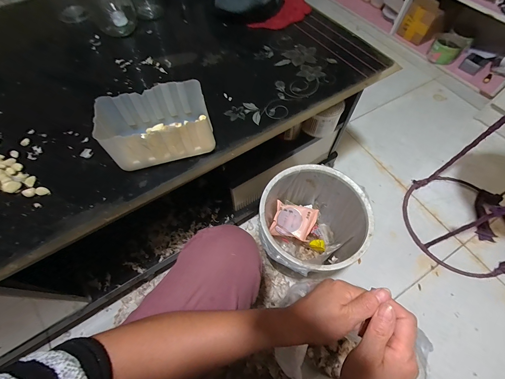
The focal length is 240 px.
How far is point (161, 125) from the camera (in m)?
0.351
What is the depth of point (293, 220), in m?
0.610
